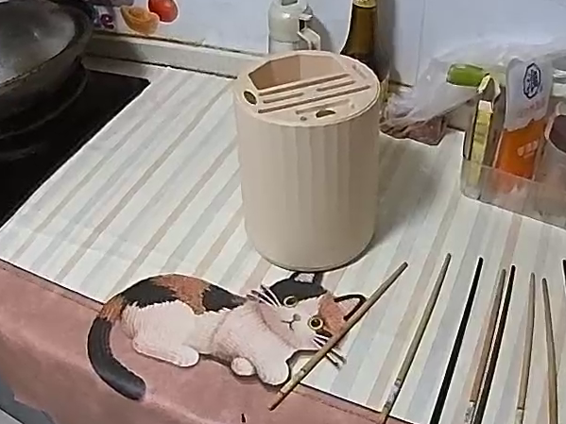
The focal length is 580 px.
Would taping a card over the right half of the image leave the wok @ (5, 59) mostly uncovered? Yes.
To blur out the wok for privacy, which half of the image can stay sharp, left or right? Right.
